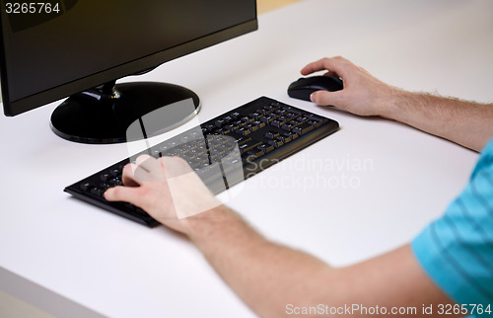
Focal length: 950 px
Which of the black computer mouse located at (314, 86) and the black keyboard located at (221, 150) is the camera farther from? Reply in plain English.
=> Measured from the camera, the farther of the black computer mouse located at (314, 86) and the black keyboard located at (221, 150) is the black computer mouse.
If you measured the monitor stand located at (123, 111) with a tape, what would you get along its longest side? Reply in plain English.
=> The span of the monitor stand located at (123, 111) along its longest direction is 23.6 centimetres.
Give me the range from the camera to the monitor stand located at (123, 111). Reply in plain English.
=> The camera sees the monitor stand located at (123, 111) at a depth of 148.9 centimetres.
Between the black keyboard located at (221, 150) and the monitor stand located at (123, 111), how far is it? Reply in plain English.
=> As the crow flies, the monitor stand located at (123, 111) to the black keyboard located at (221, 150) is 23.0 centimetres.
